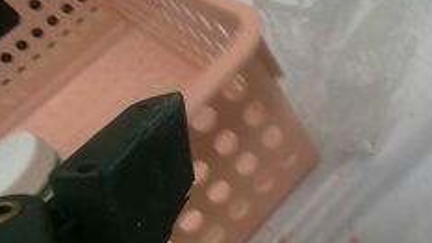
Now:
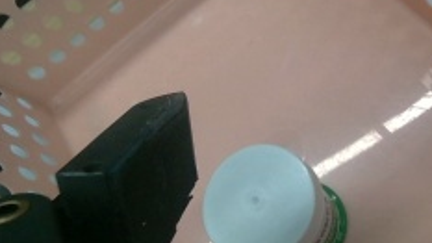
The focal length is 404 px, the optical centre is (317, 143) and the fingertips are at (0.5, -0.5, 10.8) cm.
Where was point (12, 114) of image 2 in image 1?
out of view
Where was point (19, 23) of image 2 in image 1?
out of view
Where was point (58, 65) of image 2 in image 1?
out of view
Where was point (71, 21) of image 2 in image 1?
out of view
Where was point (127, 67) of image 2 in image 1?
[2, 141]
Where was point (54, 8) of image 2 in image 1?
out of view
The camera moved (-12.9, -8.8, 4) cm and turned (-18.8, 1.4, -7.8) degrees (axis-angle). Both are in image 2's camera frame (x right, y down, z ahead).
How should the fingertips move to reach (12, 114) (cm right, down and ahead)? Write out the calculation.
Match in image 1: out of view, so can't triangulate
Depth ≈ 20.9 cm
Right of the camera ≈ -16.0 cm
Down from the camera ≈ -1.6 cm
Offset = (right, down, depth) - fingertips = (-16.0, -1.6, 20.9) - (0.5, -0.5, 10.8) = (-16.5, -1.1, 10.1) cm
Is that point where the fingertips would close? no
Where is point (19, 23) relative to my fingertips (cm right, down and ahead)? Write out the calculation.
Match in image 1: out of view, so can't triangulate
Depth ≈ 20.8 cm
Right of the camera ≈ -15.5 cm
Down from the camera ≈ -6.3 cm
Offset = (right, down, depth) - fingertips = (-15.5, -6.3, 20.8) - (0.5, -0.5, 10.8) = (-16.0, -5.8, 10.0) cm
Is that point where the fingertips would close? no
